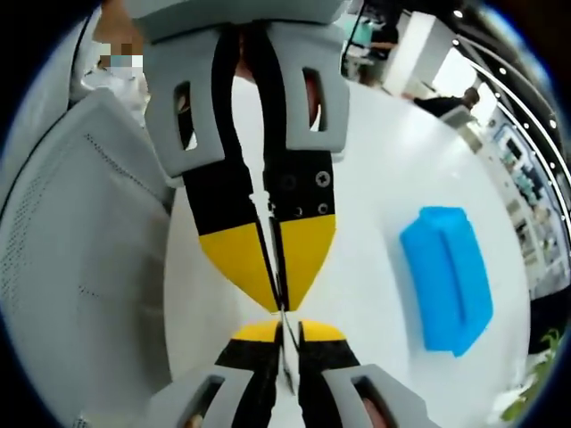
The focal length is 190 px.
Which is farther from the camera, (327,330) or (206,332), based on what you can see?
(206,332)

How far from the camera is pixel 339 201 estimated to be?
8.53 inches

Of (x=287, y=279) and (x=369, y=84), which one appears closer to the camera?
(x=287, y=279)

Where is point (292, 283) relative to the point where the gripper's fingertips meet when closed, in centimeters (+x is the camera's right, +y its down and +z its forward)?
(-0.2, -3.9, -5.1)

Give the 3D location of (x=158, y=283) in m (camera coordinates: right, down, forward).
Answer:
(-0.127, 0.055, 0.150)

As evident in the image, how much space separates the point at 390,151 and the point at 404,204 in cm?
13.0

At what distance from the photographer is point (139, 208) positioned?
0.148 metres

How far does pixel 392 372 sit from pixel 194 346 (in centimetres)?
19.4

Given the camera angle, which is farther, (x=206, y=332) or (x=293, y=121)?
(x=206, y=332)

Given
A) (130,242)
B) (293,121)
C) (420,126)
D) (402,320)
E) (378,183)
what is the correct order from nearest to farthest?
1. (293,121)
2. (130,242)
3. (402,320)
4. (378,183)
5. (420,126)

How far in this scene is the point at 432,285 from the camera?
15.2 cm

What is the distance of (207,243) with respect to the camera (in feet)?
0.210

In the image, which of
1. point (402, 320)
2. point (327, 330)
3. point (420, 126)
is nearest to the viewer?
point (327, 330)

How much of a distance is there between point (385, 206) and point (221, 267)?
8.95 inches

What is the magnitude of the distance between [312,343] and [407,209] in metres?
0.241

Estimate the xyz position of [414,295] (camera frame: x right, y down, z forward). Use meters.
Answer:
(0.147, 0.078, 0.174)

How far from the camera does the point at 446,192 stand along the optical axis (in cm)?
28.5

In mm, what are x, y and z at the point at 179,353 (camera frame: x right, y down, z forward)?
(-93, 108, 117)

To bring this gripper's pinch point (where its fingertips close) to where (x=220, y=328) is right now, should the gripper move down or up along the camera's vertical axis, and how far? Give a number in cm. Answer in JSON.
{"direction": "down", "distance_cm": 2.3}

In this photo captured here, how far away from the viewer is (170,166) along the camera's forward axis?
0.054 metres

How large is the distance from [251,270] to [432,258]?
0.187 m

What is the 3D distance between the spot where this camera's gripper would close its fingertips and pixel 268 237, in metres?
0.079

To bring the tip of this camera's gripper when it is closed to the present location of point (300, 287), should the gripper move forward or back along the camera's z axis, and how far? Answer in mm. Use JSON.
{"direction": "back", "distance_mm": 49}

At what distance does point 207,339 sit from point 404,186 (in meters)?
0.326

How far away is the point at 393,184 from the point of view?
253mm

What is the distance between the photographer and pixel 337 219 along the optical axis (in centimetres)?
20.4

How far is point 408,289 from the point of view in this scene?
17.7cm
